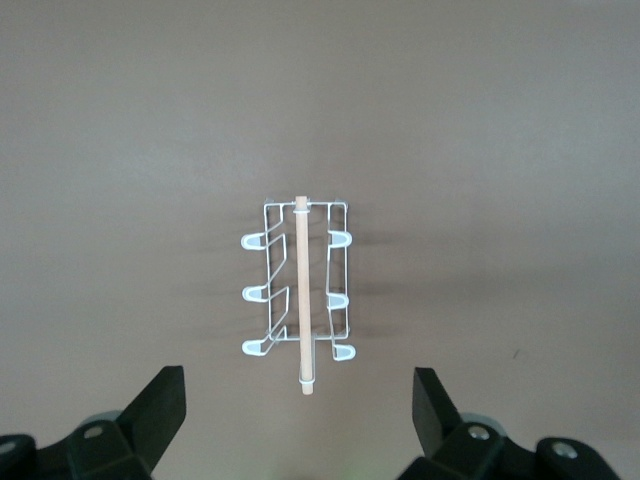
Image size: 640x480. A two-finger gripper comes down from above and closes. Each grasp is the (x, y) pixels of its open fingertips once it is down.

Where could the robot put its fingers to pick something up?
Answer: [[336, 219], [340, 251]]

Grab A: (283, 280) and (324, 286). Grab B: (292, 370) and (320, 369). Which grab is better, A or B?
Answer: A

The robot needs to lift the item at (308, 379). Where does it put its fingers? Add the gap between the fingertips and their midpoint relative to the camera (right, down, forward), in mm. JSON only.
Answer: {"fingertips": [[291, 294], [317, 294]], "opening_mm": 33, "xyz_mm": [-24, 65, 503]}

